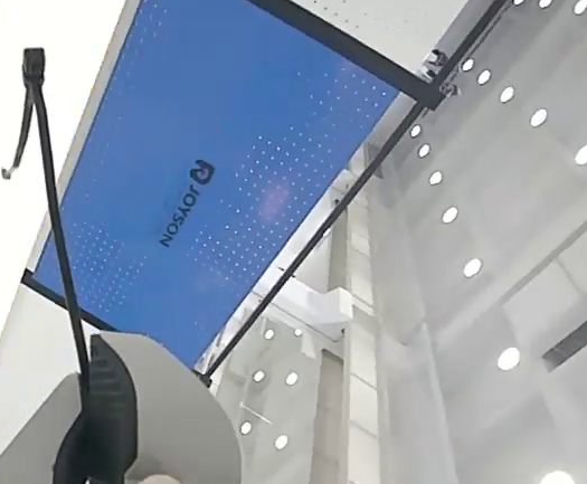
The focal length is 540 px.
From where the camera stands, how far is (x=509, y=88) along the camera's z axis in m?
6.586

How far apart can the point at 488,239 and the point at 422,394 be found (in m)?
1.505

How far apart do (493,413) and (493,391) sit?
7.01 inches

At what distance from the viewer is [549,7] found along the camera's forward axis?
22.194ft

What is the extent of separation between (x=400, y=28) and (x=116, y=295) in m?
1.264

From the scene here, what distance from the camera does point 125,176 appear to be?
185.5 cm

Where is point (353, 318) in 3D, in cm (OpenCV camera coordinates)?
(58.3, 78.3, 587.4)

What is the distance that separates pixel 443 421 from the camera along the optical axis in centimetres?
471.6

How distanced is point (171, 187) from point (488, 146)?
5.033 m

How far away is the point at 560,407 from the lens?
4.078 metres

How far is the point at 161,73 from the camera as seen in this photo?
1723mm

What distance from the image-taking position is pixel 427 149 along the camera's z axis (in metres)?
7.257

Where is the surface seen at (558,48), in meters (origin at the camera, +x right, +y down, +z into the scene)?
(2.401, -1.772, 6.282)

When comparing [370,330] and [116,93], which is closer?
[116,93]

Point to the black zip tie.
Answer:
(53,202)

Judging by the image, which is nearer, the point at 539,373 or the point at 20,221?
the point at 20,221

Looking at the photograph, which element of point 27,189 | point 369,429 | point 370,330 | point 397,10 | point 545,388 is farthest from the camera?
point 370,330

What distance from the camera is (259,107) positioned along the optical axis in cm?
175.4
